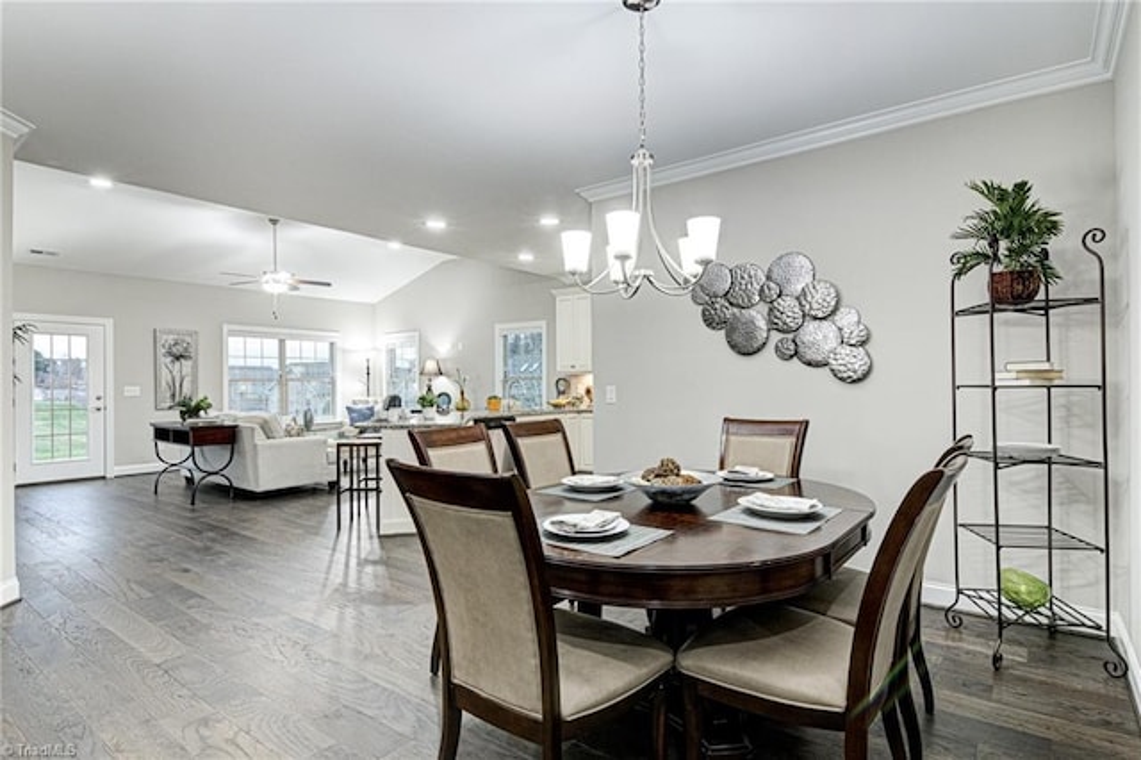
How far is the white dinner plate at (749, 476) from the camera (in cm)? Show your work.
Endpoints: (719, 477), (774, 474)
Physical size ≈ 22.8 cm
Size in pixels = sqrt((774 - 719)^2 + (477 - 474)^2) = 55 px
Focal length ≈ 630 px
Distance from the camera = focal length * physical size / size in pixels = 630 * 22.8 / 55 = 261.2 cm
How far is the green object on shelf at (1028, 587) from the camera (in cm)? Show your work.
Endpoints: (1000, 589), (1050, 589)
Physical size ≈ 21.2 cm
Size in pixels = 1050 - 1000 = 50 px
Distance from the camera = focal length * physical size / size in pixels = 630 * 21.2 / 50 = 267.1 cm
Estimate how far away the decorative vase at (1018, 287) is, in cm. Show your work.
Endpoints: (989, 286), (1041, 286)
Physical size ≈ 21.9 cm
Size in pixels = 1041 - 989 = 52 px
Distance from the camera = focal length * physical size / size in pixels = 630 * 21.9 / 52 = 265.3 cm
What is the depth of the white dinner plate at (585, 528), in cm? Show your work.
Endpoints: (542, 526), (629, 526)
Physical size ≈ 23.9 cm
Size in pixels = 629 - 542 = 87 px
Distance from the camera = focal length * physical size / size in pixels = 630 * 23.9 / 87 = 173.1 cm
